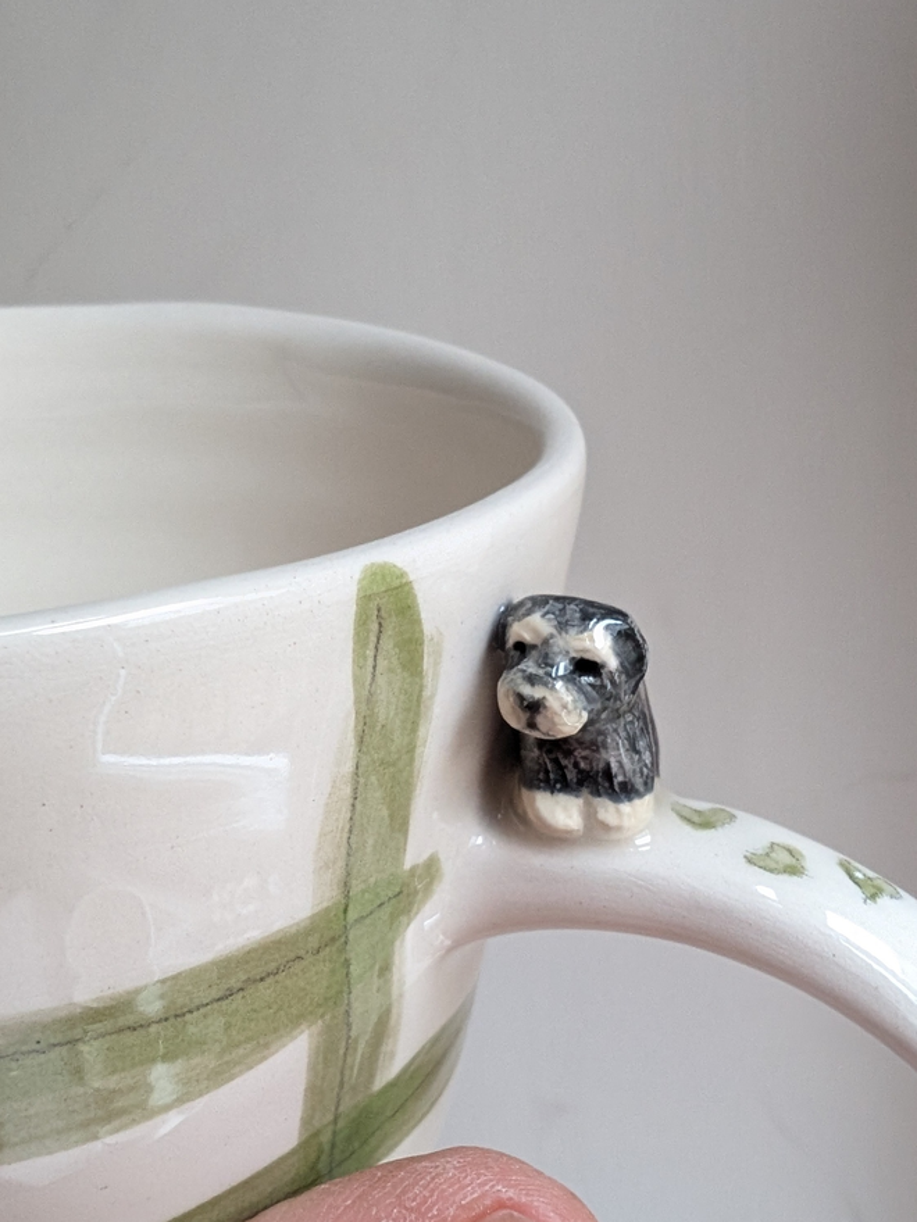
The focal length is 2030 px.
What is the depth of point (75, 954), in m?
0.17
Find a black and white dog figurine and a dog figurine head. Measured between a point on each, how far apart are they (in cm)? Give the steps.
Black and white dog figurine: at (578, 714), depth ≈ 18.7 cm
Dog figurine head: at (567, 664), depth ≈ 18.7 cm
Difference in the image plane ≈ 0.5 cm
Depth difference = 18.7 - 18.7 = 0.0 cm
Straight-line distance = sqrt(difference in the image plane^2 + depth difference^2) = sqrt(0.5^2 + 0.0^2) = 0.5 cm
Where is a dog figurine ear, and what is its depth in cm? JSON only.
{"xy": [630, 654], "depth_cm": 18.9}
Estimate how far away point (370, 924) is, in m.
0.19
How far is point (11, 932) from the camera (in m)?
0.16
